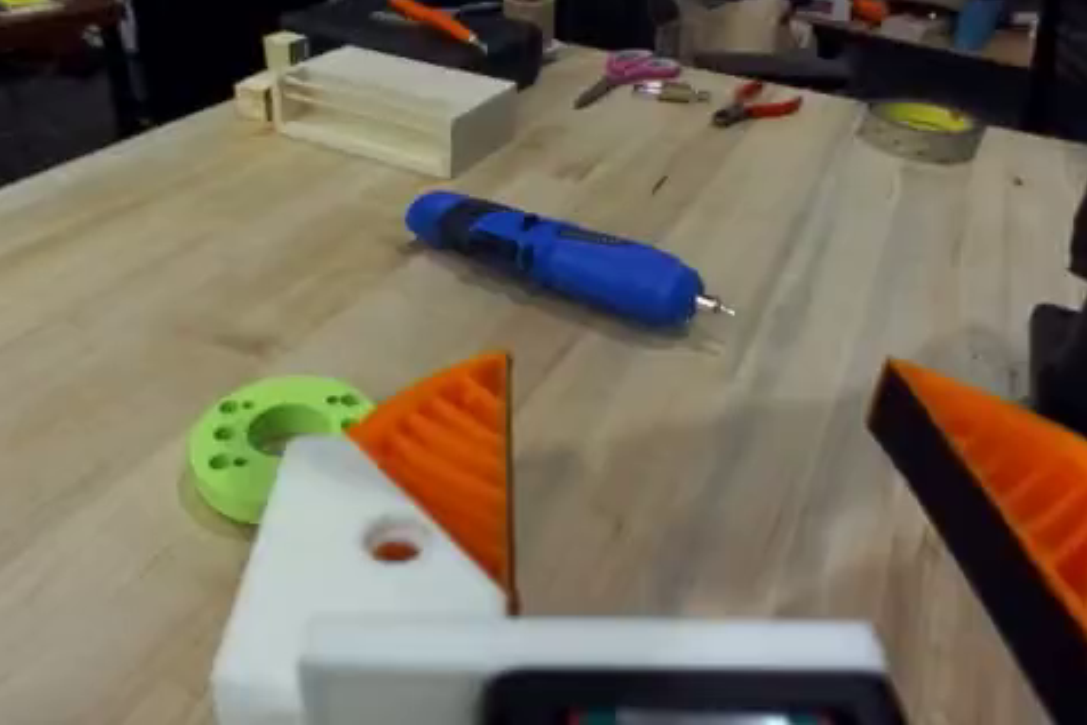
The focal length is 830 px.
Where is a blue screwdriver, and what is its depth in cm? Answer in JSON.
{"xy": [600, 268], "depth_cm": 50.2}
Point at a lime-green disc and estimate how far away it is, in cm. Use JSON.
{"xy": [280, 408], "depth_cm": 40.5}
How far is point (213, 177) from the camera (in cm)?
66.5
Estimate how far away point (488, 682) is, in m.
0.101
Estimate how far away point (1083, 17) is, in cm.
131.9
